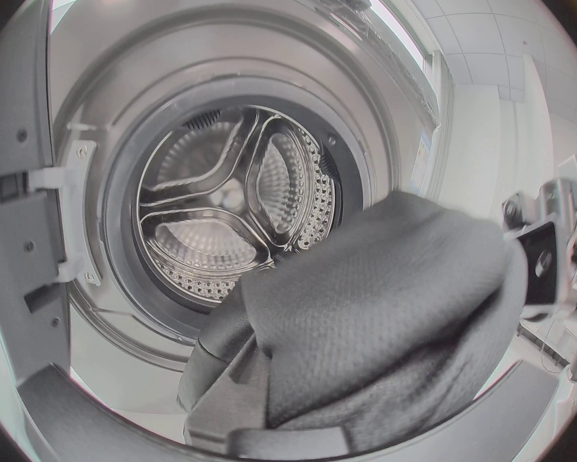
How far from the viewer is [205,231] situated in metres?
0.424

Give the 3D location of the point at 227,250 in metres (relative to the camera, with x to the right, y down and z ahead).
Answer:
(-0.174, 0.056, 0.469)

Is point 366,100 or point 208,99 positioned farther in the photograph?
point 366,100

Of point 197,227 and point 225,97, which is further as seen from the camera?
point 197,227

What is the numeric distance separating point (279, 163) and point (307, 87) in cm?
33.6

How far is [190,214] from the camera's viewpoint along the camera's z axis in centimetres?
39.0

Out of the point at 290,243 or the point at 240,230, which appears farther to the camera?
the point at 290,243

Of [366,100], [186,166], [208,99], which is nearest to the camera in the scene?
[208,99]

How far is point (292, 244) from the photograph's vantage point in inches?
22.11

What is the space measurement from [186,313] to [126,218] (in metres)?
0.146

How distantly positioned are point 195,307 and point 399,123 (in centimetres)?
40.9

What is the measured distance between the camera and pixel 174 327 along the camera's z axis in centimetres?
16.0

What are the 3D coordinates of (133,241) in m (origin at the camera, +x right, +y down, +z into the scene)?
(-0.165, 0.012, 0.142)

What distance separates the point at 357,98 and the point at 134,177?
24.6cm

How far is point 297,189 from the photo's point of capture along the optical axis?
51.4 cm

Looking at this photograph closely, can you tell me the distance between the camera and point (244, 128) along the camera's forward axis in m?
0.384

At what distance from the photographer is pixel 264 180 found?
44.8 centimetres

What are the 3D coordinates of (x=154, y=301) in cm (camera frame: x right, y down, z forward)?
(-14.7, 7.8, 14.8)

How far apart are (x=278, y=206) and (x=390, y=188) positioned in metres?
0.325

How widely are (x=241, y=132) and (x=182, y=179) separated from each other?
185mm

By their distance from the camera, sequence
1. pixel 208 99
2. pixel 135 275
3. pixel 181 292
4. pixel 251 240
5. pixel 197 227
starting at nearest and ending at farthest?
pixel 208 99 < pixel 135 275 < pixel 181 292 < pixel 197 227 < pixel 251 240

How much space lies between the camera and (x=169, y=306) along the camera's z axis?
0.568 feet

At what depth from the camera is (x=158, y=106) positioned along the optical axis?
90 millimetres
